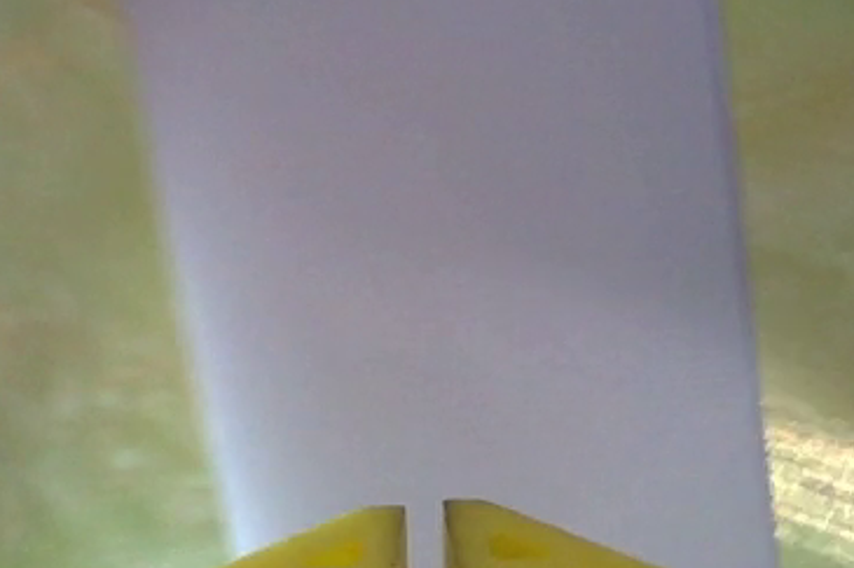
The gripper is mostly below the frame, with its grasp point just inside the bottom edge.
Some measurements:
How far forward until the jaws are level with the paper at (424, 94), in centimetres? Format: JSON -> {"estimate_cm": 6}
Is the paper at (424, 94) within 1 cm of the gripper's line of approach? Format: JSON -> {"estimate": false}
